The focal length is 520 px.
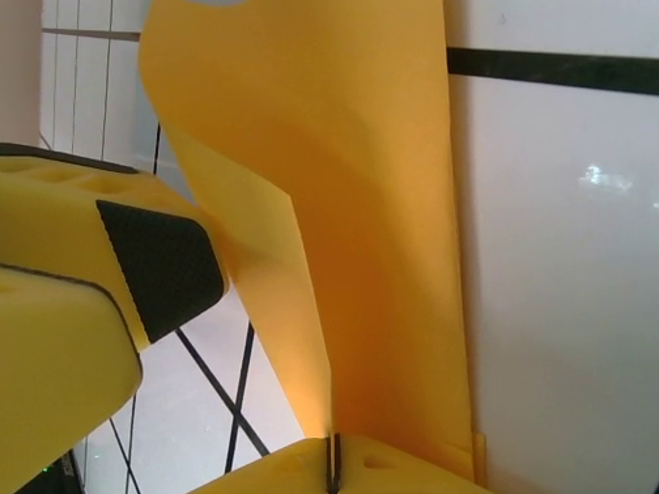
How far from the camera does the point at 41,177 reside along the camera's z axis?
0.347 feet

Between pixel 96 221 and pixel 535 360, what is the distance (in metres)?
0.078

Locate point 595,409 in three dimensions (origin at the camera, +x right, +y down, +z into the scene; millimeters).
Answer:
(33, 20, 64)

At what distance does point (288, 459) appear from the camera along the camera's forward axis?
7.9cm

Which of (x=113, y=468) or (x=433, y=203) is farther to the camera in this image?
(x=113, y=468)

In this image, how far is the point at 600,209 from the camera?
6.4 cm

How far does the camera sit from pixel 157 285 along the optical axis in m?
0.096

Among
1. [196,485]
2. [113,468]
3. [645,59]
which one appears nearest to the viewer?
[645,59]

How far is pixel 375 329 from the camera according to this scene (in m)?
0.091

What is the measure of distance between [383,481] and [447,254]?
35mm

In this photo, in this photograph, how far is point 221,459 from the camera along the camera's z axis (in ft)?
0.518

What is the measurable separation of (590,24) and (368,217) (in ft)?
0.140

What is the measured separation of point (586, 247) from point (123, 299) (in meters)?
0.080

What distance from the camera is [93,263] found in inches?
3.84

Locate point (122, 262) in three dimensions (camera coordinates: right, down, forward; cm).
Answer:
(-3.9, 0.3, 9.6)

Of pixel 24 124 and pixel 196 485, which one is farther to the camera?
pixel 24 124

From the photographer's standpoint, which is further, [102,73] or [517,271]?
[102,73]

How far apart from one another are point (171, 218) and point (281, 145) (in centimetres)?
3.0

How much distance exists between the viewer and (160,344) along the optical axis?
20.8 cm

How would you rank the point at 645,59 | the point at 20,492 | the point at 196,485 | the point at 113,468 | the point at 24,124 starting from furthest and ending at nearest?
the point at 24,124
the point at 20,492
the point at 113,468
the point at 196,485
the point at 645,59

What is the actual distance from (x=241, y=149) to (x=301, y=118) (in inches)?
0.75

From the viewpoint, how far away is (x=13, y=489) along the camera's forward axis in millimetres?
59

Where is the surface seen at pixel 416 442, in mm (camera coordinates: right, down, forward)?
(15, 33, 85)
